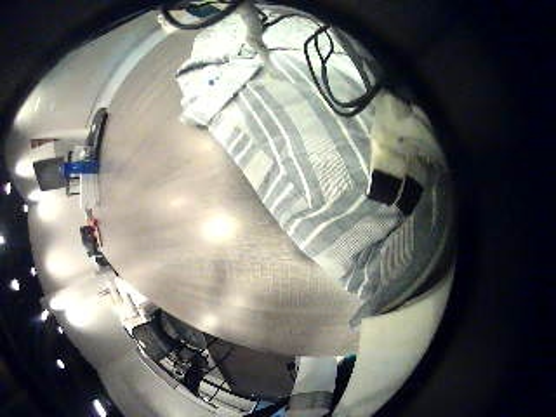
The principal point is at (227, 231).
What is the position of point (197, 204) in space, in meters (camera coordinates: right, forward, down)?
(-0.038, 0.166, -0.036)

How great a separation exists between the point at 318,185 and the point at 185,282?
0.235 metres

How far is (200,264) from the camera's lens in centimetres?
18.6

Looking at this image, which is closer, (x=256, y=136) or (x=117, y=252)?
(x=256, y=136)

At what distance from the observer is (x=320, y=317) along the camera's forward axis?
11.3 cm

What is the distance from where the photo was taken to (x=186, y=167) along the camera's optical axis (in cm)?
16.3

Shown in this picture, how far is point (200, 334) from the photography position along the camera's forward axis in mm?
874

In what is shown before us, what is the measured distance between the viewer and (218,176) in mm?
143

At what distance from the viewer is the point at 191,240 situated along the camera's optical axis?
18.5 cm

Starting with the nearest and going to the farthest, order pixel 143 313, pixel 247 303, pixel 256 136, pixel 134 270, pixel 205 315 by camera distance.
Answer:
pixel 256 136 < pixel 247 303 < pixel 205 315 < pixel 134 270 < pixel 143 313

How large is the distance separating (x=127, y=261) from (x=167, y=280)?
0.800 feet

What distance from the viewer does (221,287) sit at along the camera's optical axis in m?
0.175

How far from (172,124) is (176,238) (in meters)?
0.190

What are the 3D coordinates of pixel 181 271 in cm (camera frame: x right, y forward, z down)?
(-7.8, 21.4, 7.1)

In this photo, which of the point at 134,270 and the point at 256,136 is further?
the point at 134,270

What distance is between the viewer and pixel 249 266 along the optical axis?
0.147 m

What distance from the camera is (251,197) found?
0.426 feet

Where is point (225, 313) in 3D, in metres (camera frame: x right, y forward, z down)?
(-0.002, 0.184, 0.130)

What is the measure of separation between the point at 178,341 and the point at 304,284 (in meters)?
1.552

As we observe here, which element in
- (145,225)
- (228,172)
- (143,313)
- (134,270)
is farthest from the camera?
(143,313)

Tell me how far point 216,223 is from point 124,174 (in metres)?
0.321

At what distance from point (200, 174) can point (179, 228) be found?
8.7cm

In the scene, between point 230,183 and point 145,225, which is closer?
point 230,183
